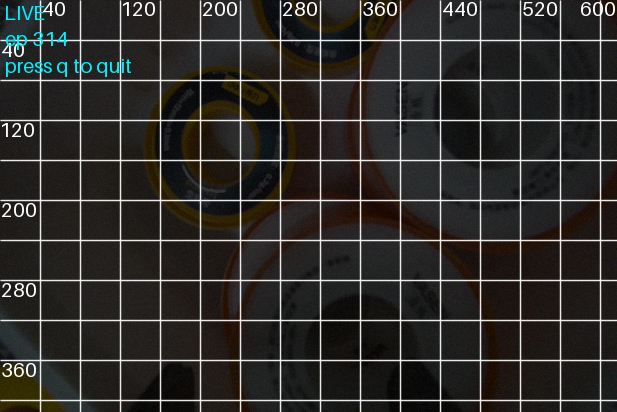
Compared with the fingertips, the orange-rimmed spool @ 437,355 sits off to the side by 3.9 cm right.
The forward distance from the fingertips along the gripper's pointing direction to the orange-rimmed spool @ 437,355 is 0.6 cm.
